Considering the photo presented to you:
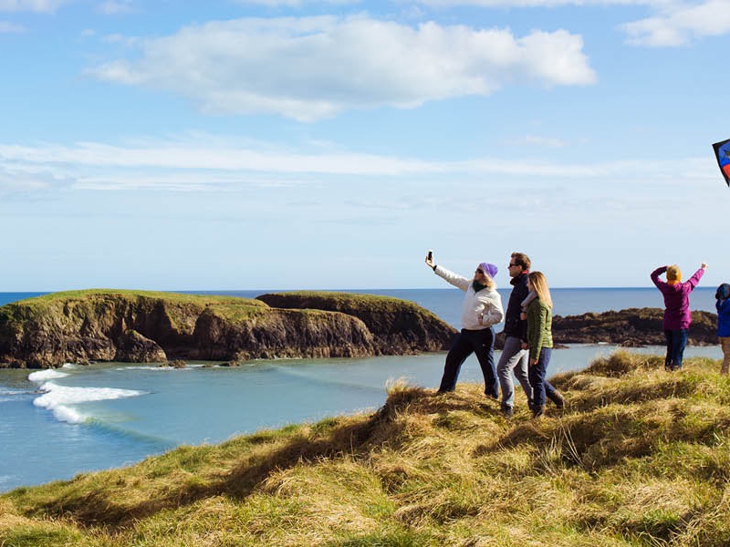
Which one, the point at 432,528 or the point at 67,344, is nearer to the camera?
the point at 432,528

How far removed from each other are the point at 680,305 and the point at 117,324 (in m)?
62.0

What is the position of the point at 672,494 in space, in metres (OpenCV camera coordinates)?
(2.87, 2.07, 6.92)

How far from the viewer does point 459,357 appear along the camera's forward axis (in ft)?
35.7

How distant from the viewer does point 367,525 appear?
7433mm

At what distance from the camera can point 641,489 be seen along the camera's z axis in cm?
708

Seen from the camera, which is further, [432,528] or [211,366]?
[211,366]

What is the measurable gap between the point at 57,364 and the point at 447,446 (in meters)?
58.3

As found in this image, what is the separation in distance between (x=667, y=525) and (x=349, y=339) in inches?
2606

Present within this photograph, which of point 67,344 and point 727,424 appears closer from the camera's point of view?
point 727,424

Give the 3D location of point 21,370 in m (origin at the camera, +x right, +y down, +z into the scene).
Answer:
(-25.56, 7.27, 58.50)

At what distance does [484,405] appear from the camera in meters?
10.7

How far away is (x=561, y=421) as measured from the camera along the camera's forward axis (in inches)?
372

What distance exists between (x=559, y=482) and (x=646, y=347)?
62.8m

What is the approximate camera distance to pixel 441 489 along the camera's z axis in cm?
827

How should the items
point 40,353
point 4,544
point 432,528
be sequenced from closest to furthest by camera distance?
point 432,528 < point 4,544 < point 40,353

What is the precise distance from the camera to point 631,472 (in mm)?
7717

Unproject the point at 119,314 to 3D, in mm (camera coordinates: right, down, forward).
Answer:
(-21689, 3688, 68787)

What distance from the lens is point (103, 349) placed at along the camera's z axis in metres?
65.4

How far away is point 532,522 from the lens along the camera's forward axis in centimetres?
696

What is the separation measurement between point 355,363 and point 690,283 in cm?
5364

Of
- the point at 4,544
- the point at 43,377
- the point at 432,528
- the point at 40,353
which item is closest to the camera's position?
the point at 432,528

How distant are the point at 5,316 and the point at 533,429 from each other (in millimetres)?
64496
